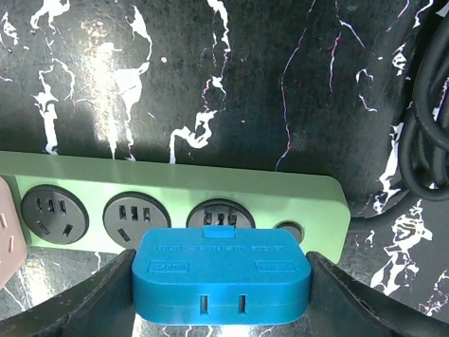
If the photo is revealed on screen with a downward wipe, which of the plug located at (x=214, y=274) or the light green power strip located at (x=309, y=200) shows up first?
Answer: the light green power strip
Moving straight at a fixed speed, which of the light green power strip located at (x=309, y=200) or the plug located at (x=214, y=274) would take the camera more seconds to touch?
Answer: the light green power strip
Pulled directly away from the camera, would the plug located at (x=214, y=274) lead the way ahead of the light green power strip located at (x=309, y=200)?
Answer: no
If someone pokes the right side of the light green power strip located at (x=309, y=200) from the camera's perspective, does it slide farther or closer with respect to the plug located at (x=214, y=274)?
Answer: closer
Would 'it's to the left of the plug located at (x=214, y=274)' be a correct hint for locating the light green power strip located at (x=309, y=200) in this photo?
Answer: no
